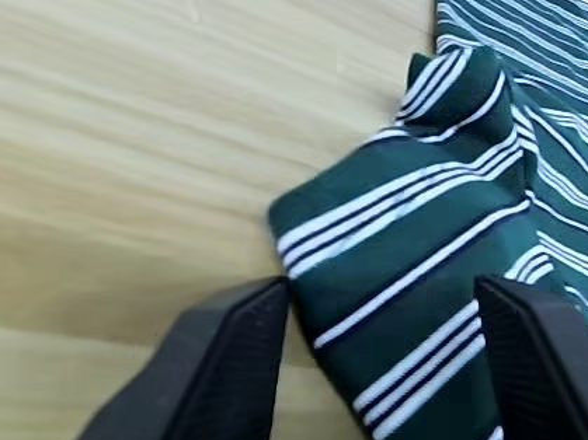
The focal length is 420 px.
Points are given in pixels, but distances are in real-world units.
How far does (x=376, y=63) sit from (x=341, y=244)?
102 mm

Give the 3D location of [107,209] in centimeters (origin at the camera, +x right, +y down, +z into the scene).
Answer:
(-4.3, -0.2, 10.7)

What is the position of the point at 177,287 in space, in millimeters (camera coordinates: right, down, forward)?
(-27, 16, 101)

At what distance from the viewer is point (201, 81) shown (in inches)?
5.51

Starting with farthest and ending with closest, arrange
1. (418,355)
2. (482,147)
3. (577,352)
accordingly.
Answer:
(482,147) → (418,355) → (577,352)

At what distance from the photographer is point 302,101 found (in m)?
0.152

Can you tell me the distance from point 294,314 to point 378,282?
2.3cm

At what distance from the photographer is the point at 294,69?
0.161 meters

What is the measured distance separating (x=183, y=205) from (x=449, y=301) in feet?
0.236

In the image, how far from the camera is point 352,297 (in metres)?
0.102

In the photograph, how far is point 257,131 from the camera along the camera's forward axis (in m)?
0.137

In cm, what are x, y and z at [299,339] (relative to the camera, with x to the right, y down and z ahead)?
(0.1, 2.9, 10.2)

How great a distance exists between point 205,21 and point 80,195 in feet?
0.262

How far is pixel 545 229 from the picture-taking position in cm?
14.4

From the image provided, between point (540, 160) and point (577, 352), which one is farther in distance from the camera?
point (540, 160)

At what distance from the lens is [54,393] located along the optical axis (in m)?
0.086

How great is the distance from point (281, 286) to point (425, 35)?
0.172m

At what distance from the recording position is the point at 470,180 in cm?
12.8

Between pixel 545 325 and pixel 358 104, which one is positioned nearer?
pixel 545 325

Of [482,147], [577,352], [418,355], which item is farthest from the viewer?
[482,147]

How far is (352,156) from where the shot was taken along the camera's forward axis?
0.132m

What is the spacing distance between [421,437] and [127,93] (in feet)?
0.385
